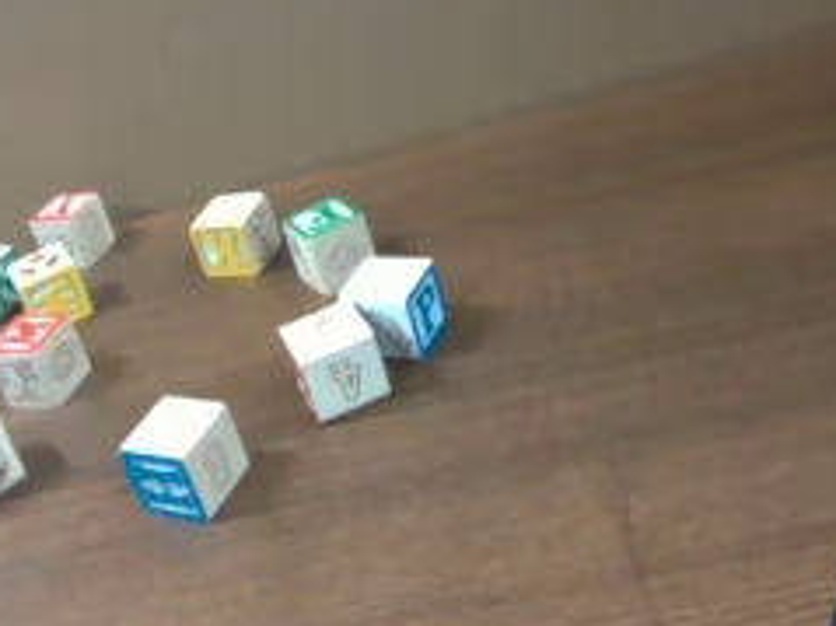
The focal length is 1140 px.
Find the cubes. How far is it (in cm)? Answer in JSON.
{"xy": [183, 456], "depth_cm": 38.5}
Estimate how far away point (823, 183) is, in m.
0.471
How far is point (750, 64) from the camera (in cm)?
59.0
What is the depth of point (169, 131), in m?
0.628
